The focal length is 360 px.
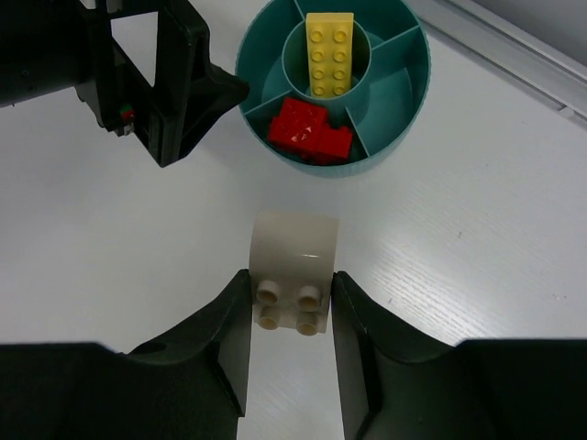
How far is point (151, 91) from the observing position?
0.182m

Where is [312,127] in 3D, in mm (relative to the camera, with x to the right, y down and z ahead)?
(9, -70, 260)

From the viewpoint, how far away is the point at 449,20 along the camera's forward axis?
366 millimetres

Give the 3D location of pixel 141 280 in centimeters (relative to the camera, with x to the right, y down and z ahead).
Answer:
(-17.4, 6.2, 39.4)

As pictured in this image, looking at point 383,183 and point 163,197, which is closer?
point 383,183

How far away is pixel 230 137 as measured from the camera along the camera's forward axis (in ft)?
1.248

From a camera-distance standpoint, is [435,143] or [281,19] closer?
[281,19]

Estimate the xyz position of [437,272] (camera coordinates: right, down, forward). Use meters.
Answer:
(0.132, 0.046, 0.346)

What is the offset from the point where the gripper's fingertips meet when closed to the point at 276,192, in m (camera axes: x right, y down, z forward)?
(-0.021, -0.054, 0.222)

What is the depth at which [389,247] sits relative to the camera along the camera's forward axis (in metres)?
0.353

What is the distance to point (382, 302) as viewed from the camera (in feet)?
1.160

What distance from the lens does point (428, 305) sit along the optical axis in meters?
0.347

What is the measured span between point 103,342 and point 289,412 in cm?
22.0

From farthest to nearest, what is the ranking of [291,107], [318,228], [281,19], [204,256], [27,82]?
1. [204,256]
2. [281,19]
3. [291,107]
4. [27,82]
5. [318,228]

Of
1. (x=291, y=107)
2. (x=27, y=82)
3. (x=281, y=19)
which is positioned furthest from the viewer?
(x=281, y=19)

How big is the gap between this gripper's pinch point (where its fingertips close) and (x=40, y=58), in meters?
0.145

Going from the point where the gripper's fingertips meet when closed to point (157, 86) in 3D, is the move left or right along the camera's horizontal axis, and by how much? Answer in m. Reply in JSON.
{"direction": "left", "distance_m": 0.069}

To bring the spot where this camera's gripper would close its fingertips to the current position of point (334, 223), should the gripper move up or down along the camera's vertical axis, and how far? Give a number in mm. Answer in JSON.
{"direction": "up", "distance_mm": 22}

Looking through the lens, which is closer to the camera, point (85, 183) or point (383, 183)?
point (383, 183)

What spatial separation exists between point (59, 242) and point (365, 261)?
0.346 meters

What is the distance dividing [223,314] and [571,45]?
42.6 cm

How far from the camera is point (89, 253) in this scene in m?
0.405

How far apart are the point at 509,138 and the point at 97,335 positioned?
1.566 feet

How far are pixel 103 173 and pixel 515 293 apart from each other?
1.462 ft

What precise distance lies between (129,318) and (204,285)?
0.314 ft

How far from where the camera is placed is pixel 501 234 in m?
0.338

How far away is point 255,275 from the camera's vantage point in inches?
5.39
